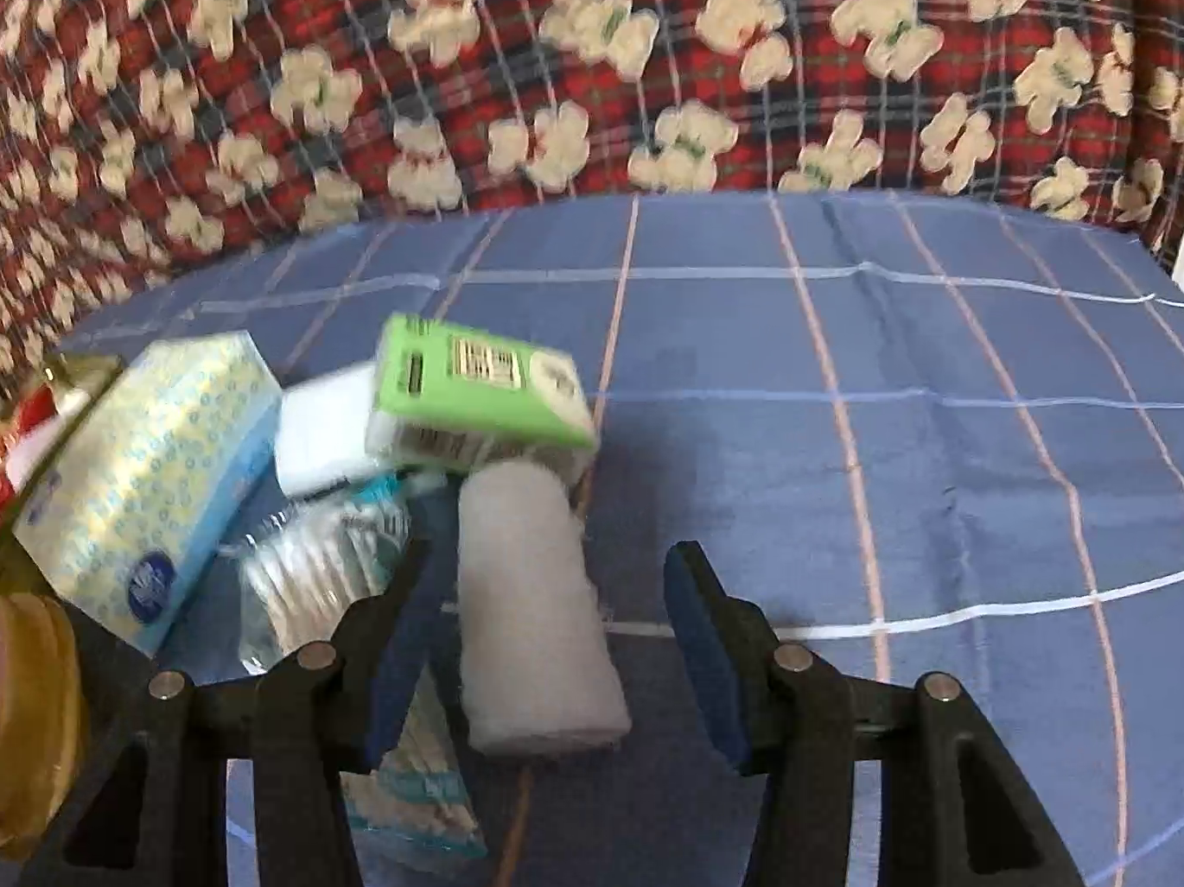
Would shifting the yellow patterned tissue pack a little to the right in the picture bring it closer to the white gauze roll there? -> yes
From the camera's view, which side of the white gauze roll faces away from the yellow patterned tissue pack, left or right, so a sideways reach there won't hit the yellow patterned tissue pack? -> right
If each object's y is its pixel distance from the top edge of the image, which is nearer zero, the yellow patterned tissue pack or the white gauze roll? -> the yellow patterned tissue pack
